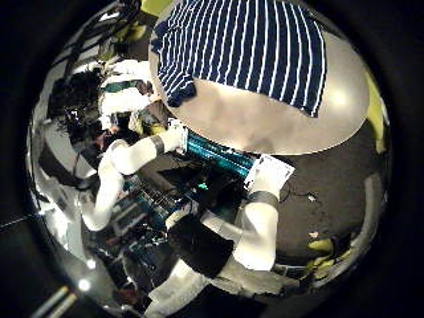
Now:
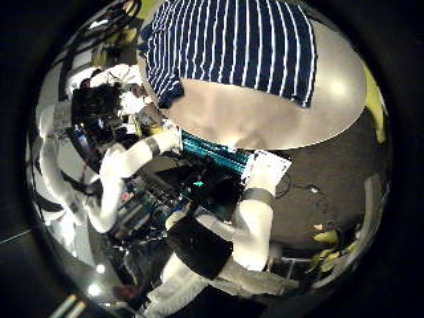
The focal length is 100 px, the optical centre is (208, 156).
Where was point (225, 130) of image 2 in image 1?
[235, 133]
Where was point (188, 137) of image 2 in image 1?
[195, 138]
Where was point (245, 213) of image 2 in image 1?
[252, 215]
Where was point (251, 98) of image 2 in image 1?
[261, 104]
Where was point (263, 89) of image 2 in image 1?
[275, 97]
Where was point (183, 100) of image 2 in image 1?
[194, 100]
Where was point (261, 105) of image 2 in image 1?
[271, 111]
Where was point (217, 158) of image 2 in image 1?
[222, 160]
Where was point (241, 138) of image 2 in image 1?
[250, 142]
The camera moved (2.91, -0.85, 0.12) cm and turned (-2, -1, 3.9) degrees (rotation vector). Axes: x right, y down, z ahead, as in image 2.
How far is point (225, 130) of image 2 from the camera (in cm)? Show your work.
In image 1: (235, 133)
Lens distortion: small
Corrected for the turn = (235, 133) rotated by (2, 1, -3.9) degrees = (235, 127)
Parallax in x = 235 - 225 = 10 px
Pixels from centre = 235 - 208 = 27 px
Depth = (focal length * move right - pixels from centre * move ahead) / parallax = (100 * 2.91 - 27 * 0.12) / 10 = (291 - 3.24) / 10 = 287.76 / 10 = 28.8 cm
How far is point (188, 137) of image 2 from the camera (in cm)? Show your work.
In image 1: (195, 138)
Lens distortion: small
Corrected for the turn = (195, 138) rotated by (2, 1, -3.9) degrees = (195, 135)
Parallax in x = 195 - 188 = 7 px, too small to triangulate
Estimated depth: about 46.5 cm
